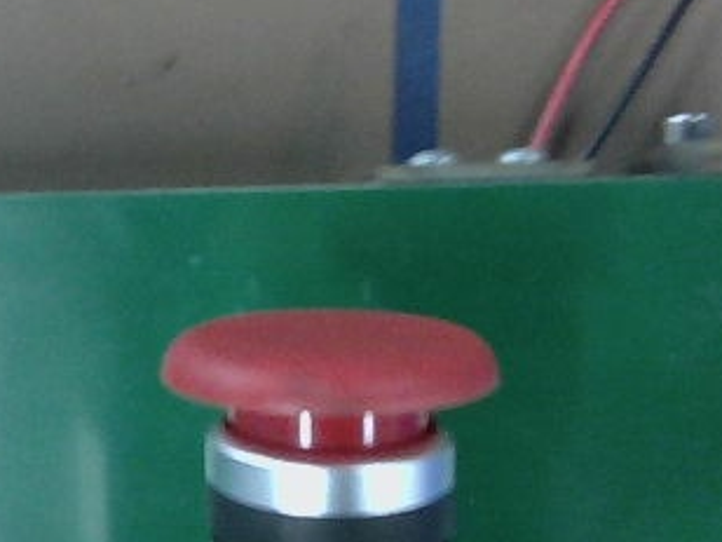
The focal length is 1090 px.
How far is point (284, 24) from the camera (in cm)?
24.5
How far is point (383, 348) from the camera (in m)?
0.140
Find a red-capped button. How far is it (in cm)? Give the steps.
Location: (308, 381)
Endpoints: (165, 382), (498, 382)
Size in the image = 498 - 165 = 333 px
True size ~ 4.4 cm
Depth = focal length * true size / size in the image = 1090 * 4.4 / 333 = 14.4 cm
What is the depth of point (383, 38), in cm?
24.4
